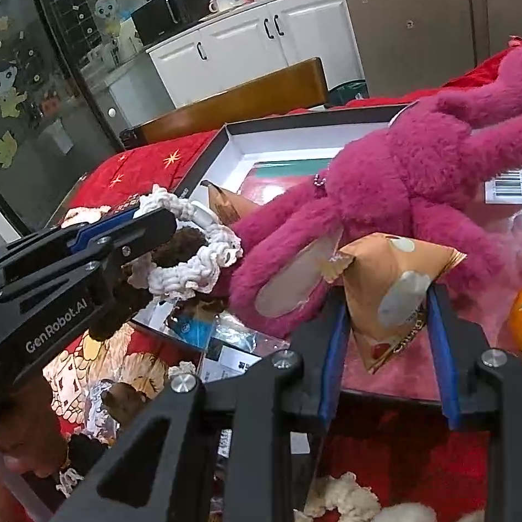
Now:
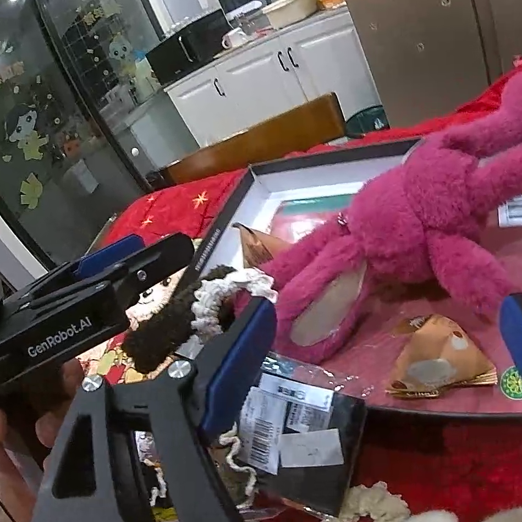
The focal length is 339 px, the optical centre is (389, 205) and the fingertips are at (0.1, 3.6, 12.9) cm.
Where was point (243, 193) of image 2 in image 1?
[216, 152]
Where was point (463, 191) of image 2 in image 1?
[455, 158]
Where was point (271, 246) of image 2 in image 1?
[240, 206]
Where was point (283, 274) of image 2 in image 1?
[250, 234]
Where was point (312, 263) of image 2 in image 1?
[284, 225]
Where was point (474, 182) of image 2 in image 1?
[468, 149]
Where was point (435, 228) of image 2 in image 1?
[421, 195]
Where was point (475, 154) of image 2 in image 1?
[469, 122]
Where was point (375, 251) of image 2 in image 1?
[354, 216]
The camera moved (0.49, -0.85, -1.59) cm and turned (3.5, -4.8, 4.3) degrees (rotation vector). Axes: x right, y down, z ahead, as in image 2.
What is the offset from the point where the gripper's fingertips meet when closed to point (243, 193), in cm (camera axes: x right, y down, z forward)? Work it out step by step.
In image 1: (216, 152)
Lens distortion: too large to triangulate
Estimated depth ≈ 32.7 cm
Right of the camera ≈ -15.0 cm
Down from the camera ≈ -1.3 cm
Offset = (right, down, depth) − fingertips = (-15.0, -1.3, 32.7) − (0.1, 3.6, 12.9) = (-15.1, -4.9, 19.8) cm
Between the fingers? no
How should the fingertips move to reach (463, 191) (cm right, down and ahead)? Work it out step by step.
In image 1: (455, 158)
Lens distortion: small
With the camera's turn undone = (455, 158) rotated by (-3.5, 4.8, -4.3) degrees = (481, 172)
Disparity in y = 172 − 191 = -19 px
Pixels from centre = 172 − 205 = -33 px
Depth = (focal length × move down − pixels from centre × move ahead) / disparity = (339 × (-0.85) − (-33) × (-1.59)) / (-19) = (-288.15 − 52.47) / (-19) = -340.62 / (-19) = 17.9 cm
Right of the camera = (x − centre x) × depth / focal length = (463 − 389) × 17.9 / 339 = 3.9 cm
Down from the camera = (y − centre y) × depth / focal length = (191 − 205) × 17.9 / 339 = -0.7 cm
Offset = (right, down, depth) − fingertips = (3.9, -0.7, 17.9) − (0.1, 3.6, 12.9) = (3.8, -4.3, 5.0) cm
Between the fingers? no
